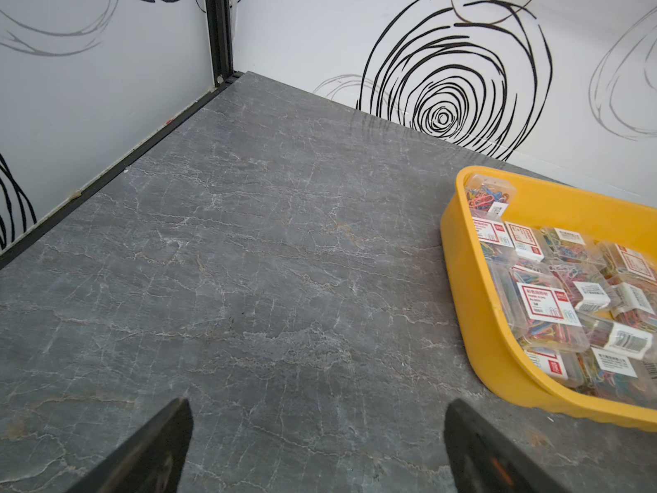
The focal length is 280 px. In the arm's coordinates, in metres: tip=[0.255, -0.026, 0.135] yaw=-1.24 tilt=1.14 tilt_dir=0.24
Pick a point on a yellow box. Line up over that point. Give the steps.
Yellow box: at (495, 362)
Where the gripper would land: (281, 445)
Gap right in the picture: about 0.160 m
Gap up in the picture: about 0.050 m
Picture right, in the arm's axes = (cos(yaw), sin(yaw)) = (cos(-1.24), sin(-1.24)) = (0.325, -0.946)
Picture up, in the arm's axes = (-sin(yaw), cos(yaw)) = (0.946, 0.325)
Move = gap right * picture right + gap up * picture up = 0.160 * (0.325, -0.946) + 0.050 * (0.946, 0.325) = (0.099, -0.135) m
New position = tip + move = (0.255, -0.026) + (0.099, -0.135) = (0.354, -0.161) m
Distance to move = sqrt(0.099^2 + (-0.135)^2) = 0.167 m
Lined up before the move (within 0.02 m)? 0.167 >= 0.02, so no
